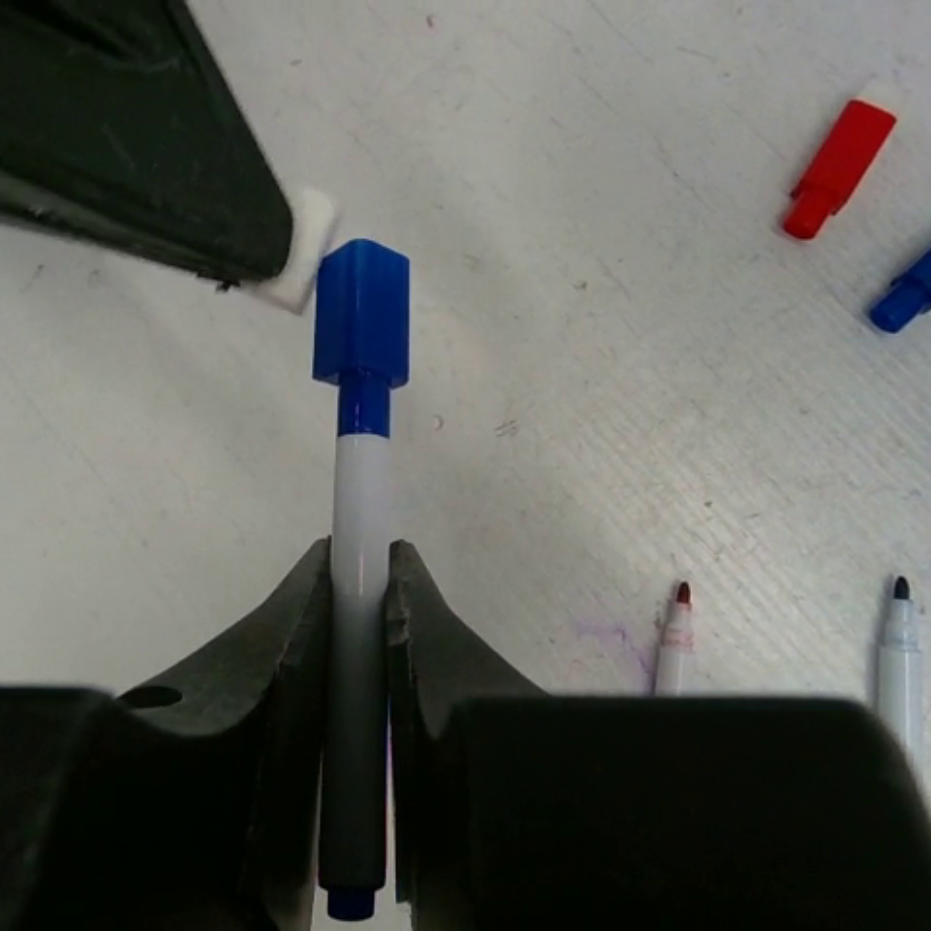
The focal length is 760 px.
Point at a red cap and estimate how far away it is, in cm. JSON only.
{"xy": [864, 127], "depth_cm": 19.0}
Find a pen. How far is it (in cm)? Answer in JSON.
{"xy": [897, 641], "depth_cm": 18.5}
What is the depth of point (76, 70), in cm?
9.9
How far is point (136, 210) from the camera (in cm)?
10.6
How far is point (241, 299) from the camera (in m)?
0.236
